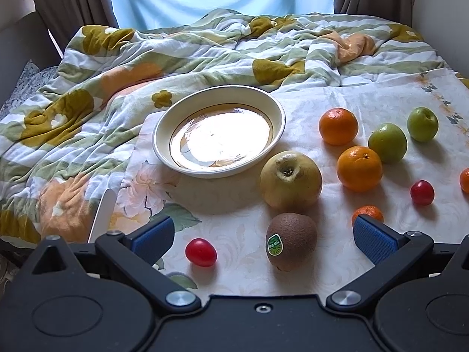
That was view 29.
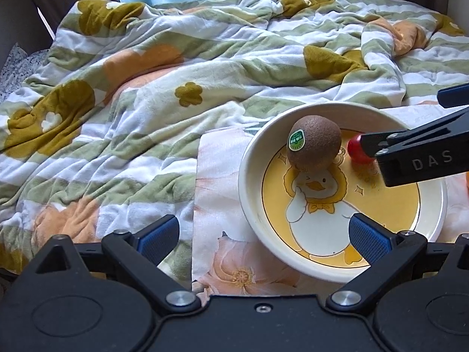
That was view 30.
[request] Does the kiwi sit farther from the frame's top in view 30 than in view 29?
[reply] No
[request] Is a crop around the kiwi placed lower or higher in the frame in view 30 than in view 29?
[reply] Higher
